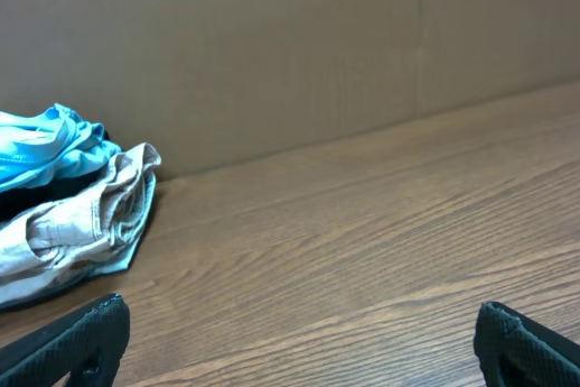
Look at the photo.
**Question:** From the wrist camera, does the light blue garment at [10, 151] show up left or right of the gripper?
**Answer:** Left, I think.

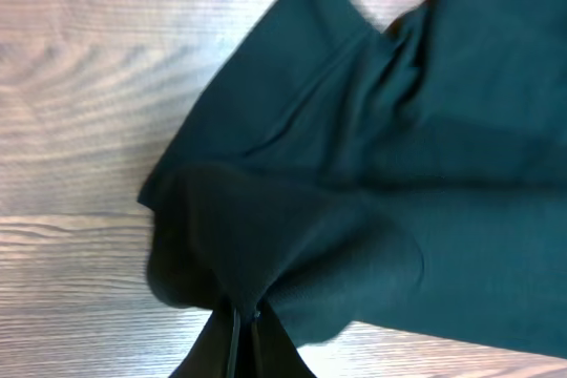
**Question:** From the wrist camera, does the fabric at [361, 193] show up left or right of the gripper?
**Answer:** Right, I think.

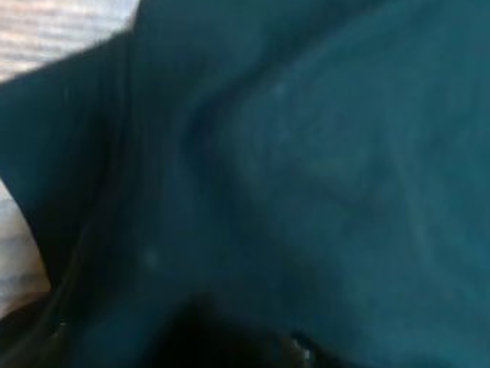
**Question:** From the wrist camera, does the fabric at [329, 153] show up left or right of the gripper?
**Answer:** Right, I think.

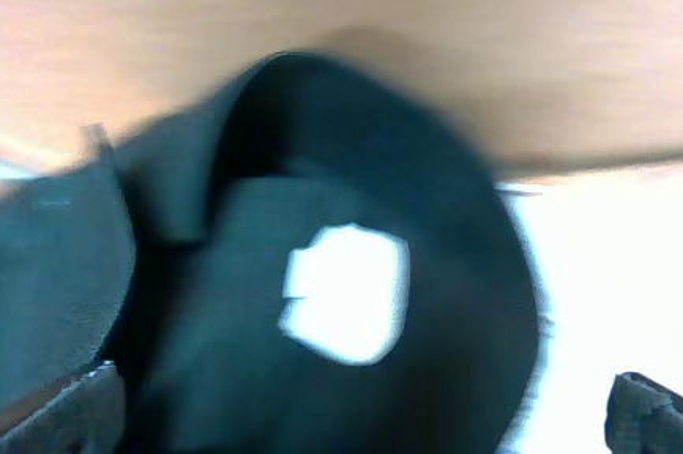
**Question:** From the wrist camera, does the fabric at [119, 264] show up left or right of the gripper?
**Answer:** Left, I think.

